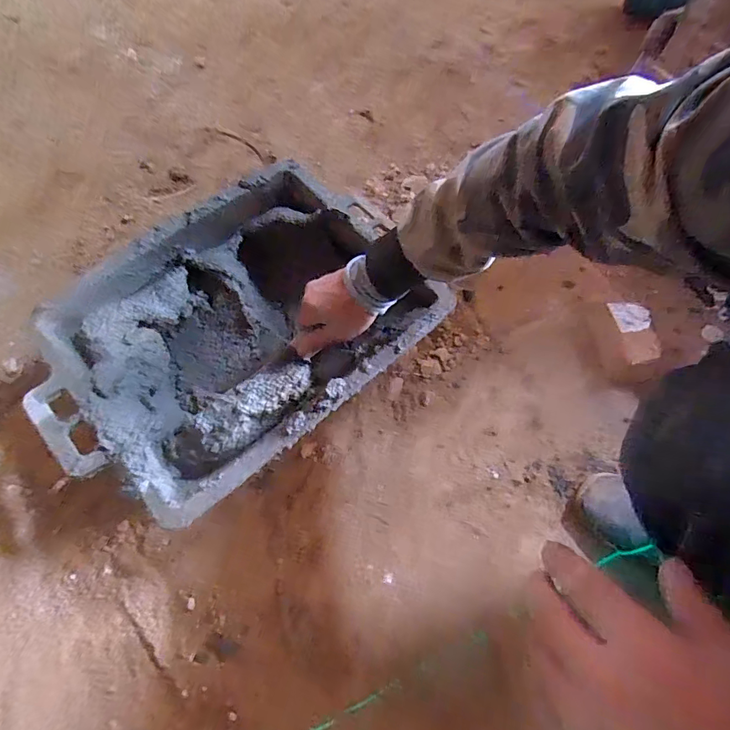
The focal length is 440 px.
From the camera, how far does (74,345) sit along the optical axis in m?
0.536

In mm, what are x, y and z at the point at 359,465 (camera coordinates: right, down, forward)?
(-8, 136, 594)

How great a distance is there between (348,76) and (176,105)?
1.247ft

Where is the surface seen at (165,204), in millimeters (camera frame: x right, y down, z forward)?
(-361, -289, 791)

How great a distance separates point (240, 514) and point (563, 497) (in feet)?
1.402

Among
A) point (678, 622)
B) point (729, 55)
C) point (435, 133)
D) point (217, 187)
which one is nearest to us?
point (678, 622)

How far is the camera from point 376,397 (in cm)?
63.5

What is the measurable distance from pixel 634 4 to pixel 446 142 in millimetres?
785

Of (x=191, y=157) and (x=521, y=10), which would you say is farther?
(x=521, y=10)

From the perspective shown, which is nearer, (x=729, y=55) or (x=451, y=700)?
(x=729, y=55)

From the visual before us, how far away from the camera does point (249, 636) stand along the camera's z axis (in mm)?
513

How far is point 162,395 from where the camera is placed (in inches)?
23.40

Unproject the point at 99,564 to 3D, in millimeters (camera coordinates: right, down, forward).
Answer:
(-326, 245, 537)

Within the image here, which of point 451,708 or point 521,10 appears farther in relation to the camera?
point 521,10

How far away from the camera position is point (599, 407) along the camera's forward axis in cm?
64.7

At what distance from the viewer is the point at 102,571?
535mm

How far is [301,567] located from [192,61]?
1.040m

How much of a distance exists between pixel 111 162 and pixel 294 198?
0.451 m

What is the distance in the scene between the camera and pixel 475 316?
70.7 centimetres

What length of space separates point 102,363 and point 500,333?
22.08 inches

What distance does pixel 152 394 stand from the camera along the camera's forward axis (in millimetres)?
579

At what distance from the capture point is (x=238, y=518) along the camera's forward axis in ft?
1.826

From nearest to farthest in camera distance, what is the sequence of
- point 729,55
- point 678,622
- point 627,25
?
1. point 678,622
2. point 729,55
3. point 627,25
